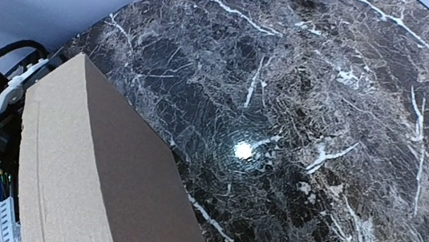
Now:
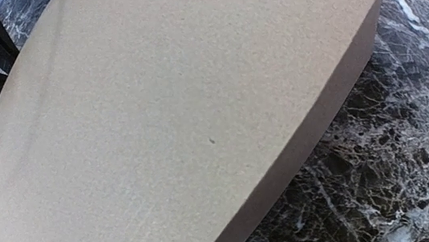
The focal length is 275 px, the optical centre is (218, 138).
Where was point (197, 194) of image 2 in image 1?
out of view
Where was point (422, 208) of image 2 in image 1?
out of view
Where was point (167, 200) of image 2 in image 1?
out of view
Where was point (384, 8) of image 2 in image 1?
out of view
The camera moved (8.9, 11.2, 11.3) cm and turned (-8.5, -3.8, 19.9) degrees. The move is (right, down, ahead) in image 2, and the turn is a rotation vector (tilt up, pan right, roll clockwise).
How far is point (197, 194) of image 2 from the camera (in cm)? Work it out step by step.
Same point in image 1: out of view, so can't triangulate
Depth by eye: about 8.2 cm
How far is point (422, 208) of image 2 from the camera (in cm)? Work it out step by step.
Same point in image 1: out of view, so can't triangulate
Depth by eye: about 10.2 cm
